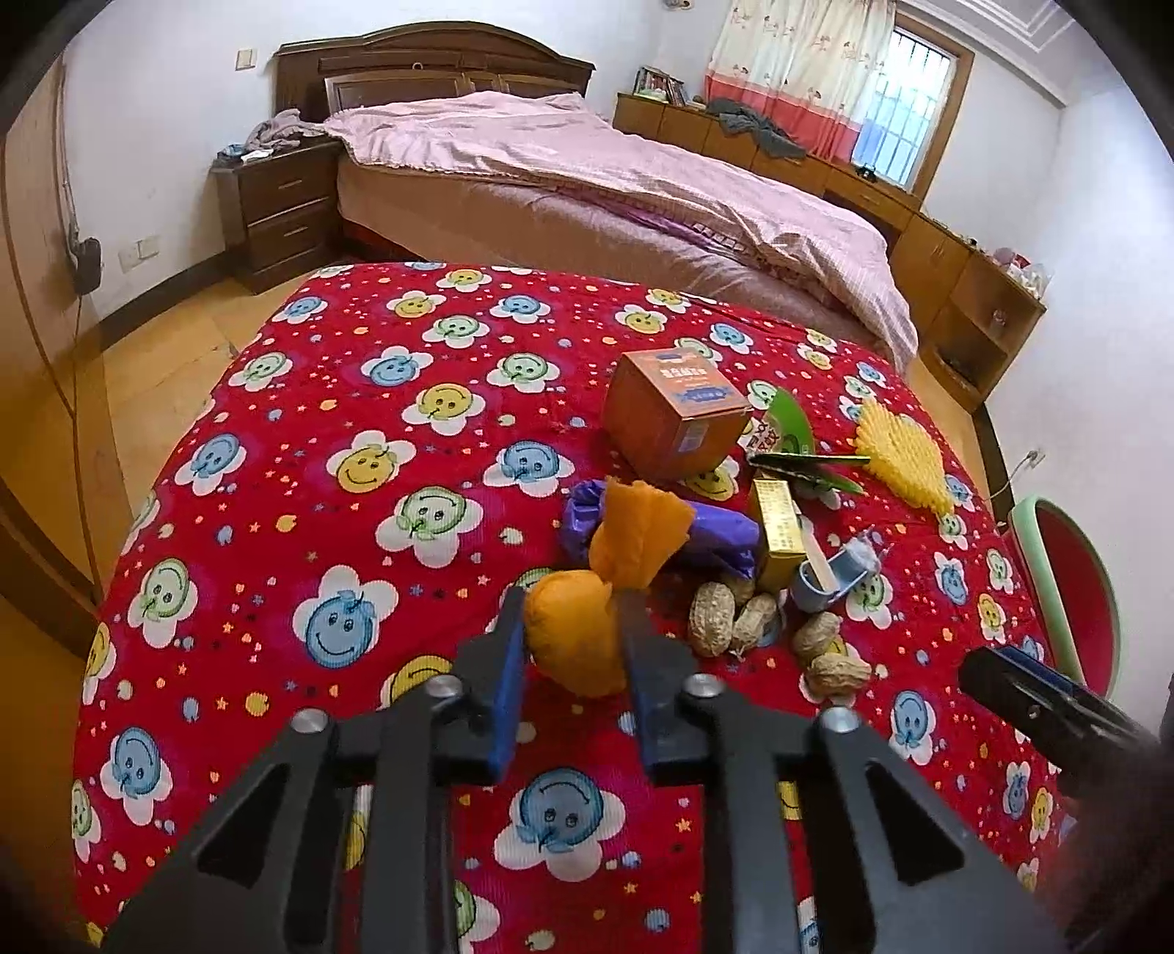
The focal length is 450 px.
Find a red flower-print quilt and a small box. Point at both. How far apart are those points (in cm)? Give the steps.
Red flower-print quilt: pixel (381, 465), depth ≈ 18.7 cm
Small box: pixel (674, 415), depth ≈ 17.7 cm
Offset across the image ≈ 12.8 cm
Depth offset = 18.7 - 17.7 = 1.0 cm
Straight-line distance = √(offset across the image² + depth offset²) = √(12.8² + 1.0²) = 12.8 cm
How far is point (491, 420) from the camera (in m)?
0.220
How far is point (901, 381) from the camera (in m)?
0.373
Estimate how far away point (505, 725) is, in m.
0.074
